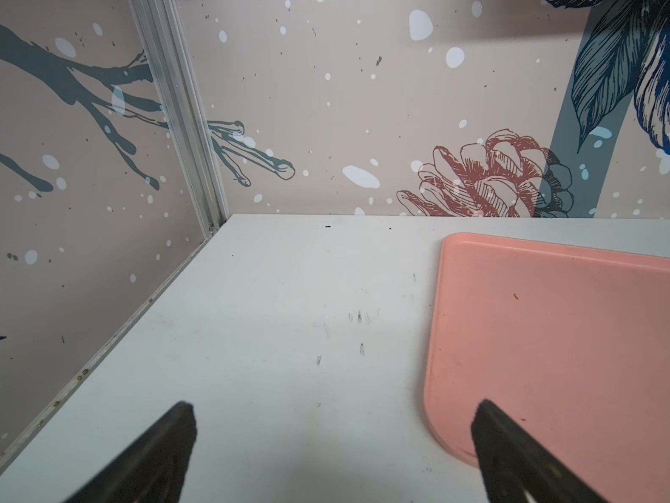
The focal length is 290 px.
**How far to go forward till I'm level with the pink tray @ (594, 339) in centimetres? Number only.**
12.5

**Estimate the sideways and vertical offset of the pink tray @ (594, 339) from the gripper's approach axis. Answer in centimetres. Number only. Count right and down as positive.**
23.1, 8.9

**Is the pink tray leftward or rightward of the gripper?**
right

